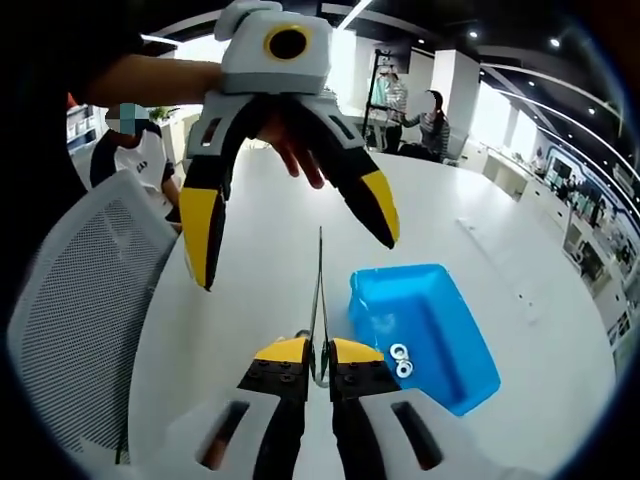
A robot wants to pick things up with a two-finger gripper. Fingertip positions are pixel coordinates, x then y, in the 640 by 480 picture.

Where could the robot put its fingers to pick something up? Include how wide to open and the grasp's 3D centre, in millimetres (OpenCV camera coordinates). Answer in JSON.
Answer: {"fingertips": [[309, 273], [330, 275]], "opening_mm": 27, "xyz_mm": [-1, 38, 268]}

